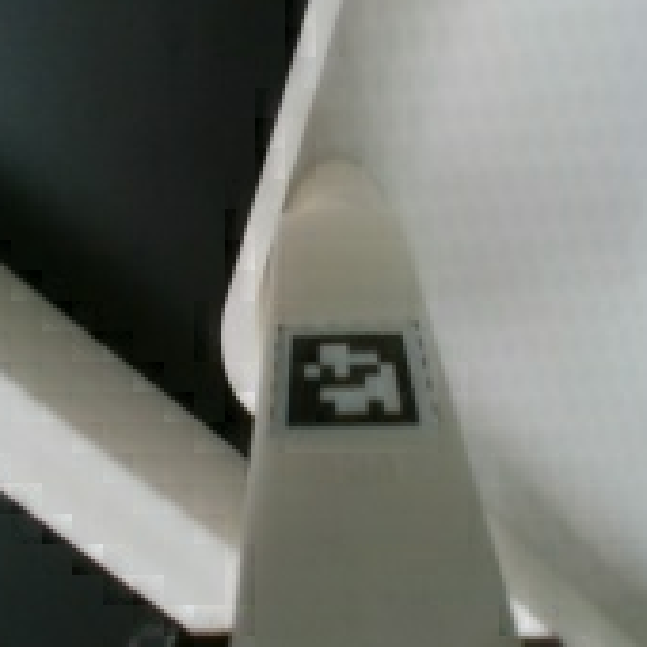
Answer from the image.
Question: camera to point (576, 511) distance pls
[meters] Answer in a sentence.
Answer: The depth of point (576, 511) is 0.193 m.

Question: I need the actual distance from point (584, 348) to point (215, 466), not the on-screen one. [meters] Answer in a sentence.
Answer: The distance from point (584, 348) to point (215, 466) is 0.115 m.

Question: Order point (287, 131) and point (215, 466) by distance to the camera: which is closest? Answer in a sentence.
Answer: Between point (287, 131) and point (215, 466), the one that comes first in depth is point (287, 131).

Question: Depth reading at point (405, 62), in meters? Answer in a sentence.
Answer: From the lens, point (405, 62) is about 0.166 m away.

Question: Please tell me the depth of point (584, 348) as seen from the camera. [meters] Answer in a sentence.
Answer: The depth of point (584, 348) is 0.182 m.

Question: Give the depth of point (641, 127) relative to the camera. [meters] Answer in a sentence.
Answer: Point (641, 127) lies at roughly 0.168 m from the camera.

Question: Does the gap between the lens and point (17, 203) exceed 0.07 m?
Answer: Yes

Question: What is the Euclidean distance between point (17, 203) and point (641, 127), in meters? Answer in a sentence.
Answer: Measured in 3D, the distance from point (17, 203) to point (641, 127) is 0.180 m.

